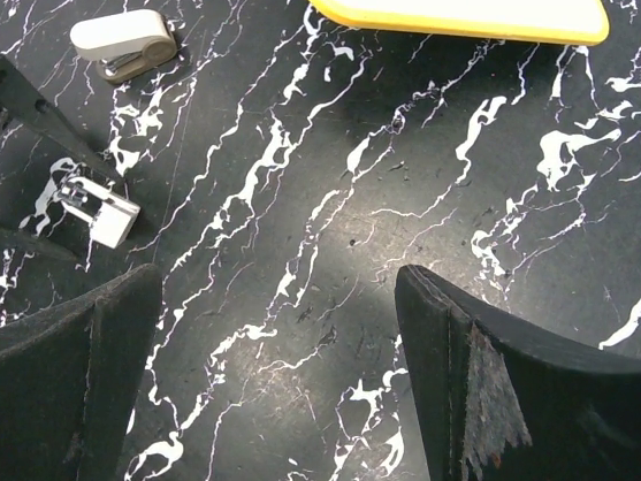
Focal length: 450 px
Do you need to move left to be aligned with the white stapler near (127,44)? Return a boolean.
True

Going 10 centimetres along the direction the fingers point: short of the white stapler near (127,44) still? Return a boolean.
True

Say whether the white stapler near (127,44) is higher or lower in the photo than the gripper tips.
Higher

